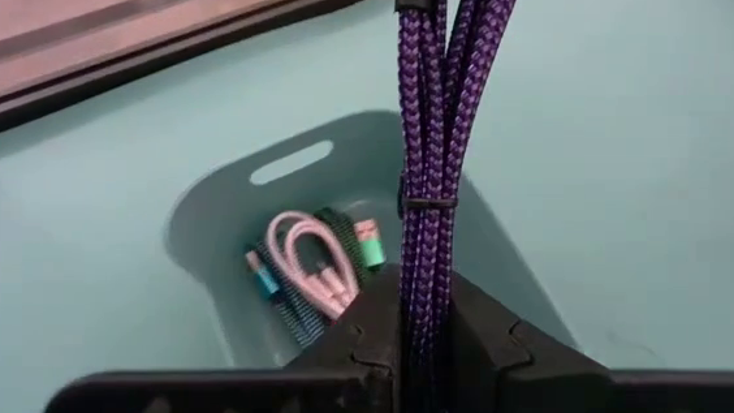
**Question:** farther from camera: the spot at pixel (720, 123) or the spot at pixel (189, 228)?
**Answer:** spot at pixel (720, 123)

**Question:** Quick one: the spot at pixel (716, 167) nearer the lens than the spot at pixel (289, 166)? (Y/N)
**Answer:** N

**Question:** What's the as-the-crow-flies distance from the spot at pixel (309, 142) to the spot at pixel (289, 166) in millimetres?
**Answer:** 19

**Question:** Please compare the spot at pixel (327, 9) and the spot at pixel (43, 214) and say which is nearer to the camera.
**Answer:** spot at pixel (43, 214)

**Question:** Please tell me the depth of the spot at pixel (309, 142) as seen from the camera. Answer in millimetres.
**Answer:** 227

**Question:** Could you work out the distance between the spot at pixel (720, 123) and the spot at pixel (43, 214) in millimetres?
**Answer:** 505

